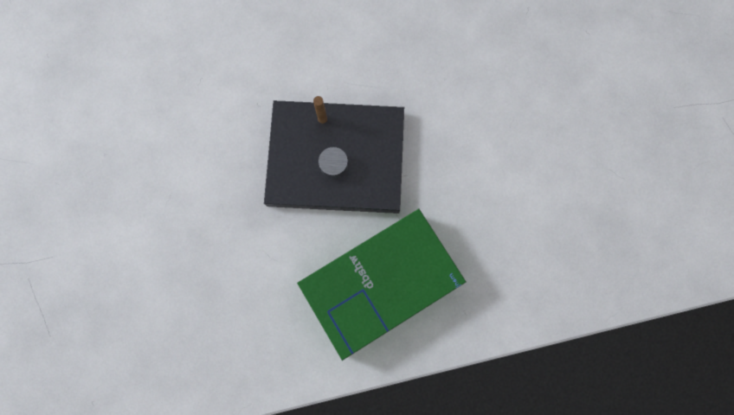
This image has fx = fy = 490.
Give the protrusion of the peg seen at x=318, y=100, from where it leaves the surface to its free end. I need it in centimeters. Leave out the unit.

4

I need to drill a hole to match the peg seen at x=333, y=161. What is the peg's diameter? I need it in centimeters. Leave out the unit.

2

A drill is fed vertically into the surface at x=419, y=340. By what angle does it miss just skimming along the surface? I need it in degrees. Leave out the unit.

90

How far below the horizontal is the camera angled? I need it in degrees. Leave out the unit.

80

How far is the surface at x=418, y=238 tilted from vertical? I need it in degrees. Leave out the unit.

90

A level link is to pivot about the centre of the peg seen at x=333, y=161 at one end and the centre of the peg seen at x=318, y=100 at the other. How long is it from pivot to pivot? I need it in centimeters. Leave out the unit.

4

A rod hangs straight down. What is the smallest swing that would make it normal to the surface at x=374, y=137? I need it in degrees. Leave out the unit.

0

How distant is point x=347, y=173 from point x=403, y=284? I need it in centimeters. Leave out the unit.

10

